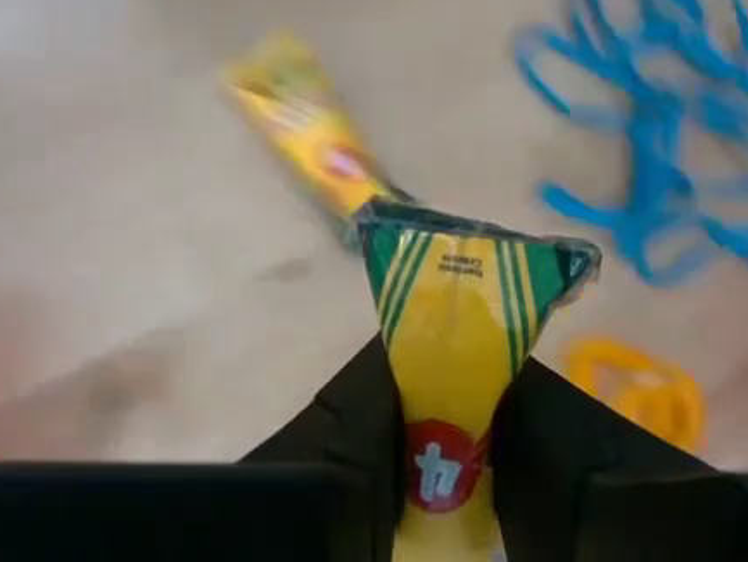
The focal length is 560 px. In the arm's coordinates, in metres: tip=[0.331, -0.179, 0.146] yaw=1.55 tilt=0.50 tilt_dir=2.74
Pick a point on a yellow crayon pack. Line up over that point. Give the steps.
Yellow crayon pack: at (455, 329)
Going straight down, the gripper lands at: (340, 335)
Error right in the picture ~ -0.007 m, ignoring height (the point only appears right of the landing spot because of the viewpoint)
Error up in the picture ~ 0.005 m
Picture right, in the arm's axes = (cos(yaw), sin(yaw)) = (cos(1.55), sin(1.55)) = (0.021, 1.000)
Picture up, in the arm's axes = (-sin(yaw), cos(yaw)) = (-1.000, 0.021)
Move = error right * picture right + error up * picture up = -0.007 * (0.021, 1.000) + 0.005 * (-1.000, 0.021) = (-0.005, -0.007) m
Target = tip + move = (0.331, -0.179) + (-0.005, -0.007) = (0.326, -0.186) m
Length of the move = sqrt((-0.005)**2 + (-0.007)**2) = 0.009 m
Lined up before the move (within 0.02 m)? 0.009 < 0.02, so yes
